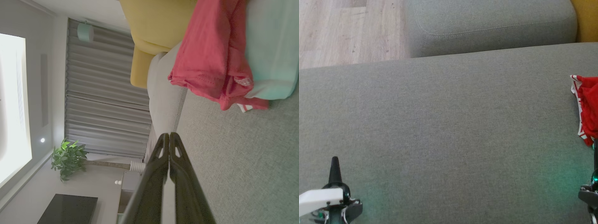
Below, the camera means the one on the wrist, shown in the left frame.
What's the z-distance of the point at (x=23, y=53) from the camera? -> 271.6 cm.
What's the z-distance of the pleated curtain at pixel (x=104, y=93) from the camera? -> 374.8 cm.
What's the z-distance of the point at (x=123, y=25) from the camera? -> 278.7 cm.
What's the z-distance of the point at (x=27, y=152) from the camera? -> 319.5 cm.
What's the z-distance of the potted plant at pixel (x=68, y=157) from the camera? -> 318.4 cm.
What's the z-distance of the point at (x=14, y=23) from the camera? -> 243.1 cm.
